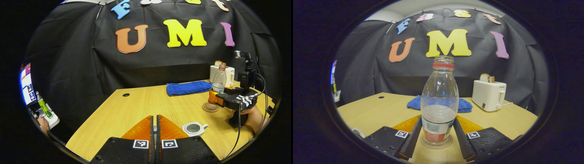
> Tell me the distance from the viewpoint to the spot at 190,90. Answer in inches. Return JSON.
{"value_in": 19.8}
> Camera-to-spot at 123,23 range in inches? Return JSON.
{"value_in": 25.8}
> need distance the spot at 165,35 to the spot at 197,113
Answer in inches. Return JSON.
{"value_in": 26.3}
> Camera distance of the spot at 170,30 in inches? Return JSON.
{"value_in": 23.0}
